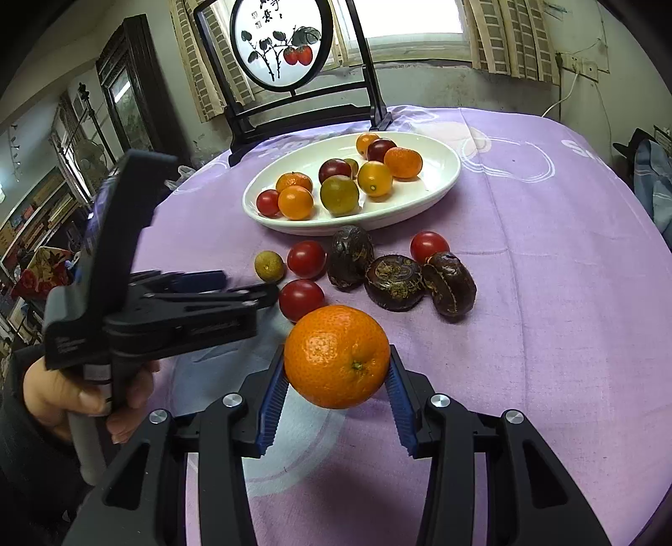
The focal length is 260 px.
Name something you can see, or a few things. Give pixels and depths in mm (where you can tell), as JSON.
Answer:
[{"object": "white oval plate", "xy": [437, 185]}, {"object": "purple-clothed worktop", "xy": [546, 294], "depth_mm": 143}, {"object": "black stand", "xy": [282, 42]}]

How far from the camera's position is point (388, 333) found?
16.1cm

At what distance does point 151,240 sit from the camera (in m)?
0.37

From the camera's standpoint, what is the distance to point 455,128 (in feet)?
1.15

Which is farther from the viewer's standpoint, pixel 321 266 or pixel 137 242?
pixel 321 266

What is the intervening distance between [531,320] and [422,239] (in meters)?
0.10

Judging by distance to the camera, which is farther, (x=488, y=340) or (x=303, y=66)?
(x=303, y=66)

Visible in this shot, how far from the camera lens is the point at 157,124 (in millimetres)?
1031

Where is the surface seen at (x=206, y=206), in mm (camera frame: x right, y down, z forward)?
(-222, -133, 382)

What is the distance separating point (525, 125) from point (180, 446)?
61.4cm

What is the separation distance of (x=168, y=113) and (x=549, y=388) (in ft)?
6.21

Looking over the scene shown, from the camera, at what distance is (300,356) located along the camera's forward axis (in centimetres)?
9.8

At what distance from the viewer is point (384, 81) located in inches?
31.80

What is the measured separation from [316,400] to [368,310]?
0.301ft

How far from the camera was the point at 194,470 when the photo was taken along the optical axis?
121mm

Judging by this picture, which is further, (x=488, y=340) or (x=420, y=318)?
(x=420, y=318)

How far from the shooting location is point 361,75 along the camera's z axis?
2.667 feet

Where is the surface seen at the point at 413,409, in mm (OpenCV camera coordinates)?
(24, 40, 74)
